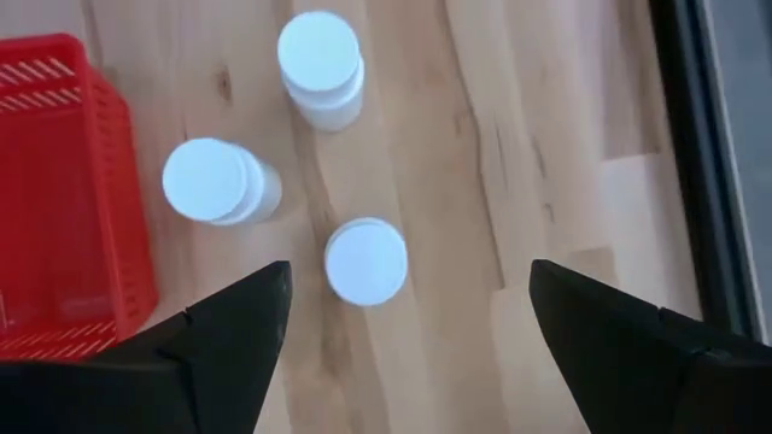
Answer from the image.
Along the camera's axes, how far is it from the white bottle cap near [366, 253] to the red basket near [79, 297] in each of left/right, up/down and forward/back?
[A] 17 cm right, 3 cm up, 6 cm forward [B] 17 cm left, 3 cm down, 6 cm forward [C] 17 cm right, 3 cm down, 6 cm forward [D] 17 cm left, 3 cm up, 6 cm forward

B

Check this for me: is the white bottle cap near [366, 253] wider than 2.4 cm?
[A] Yes [B] No

A

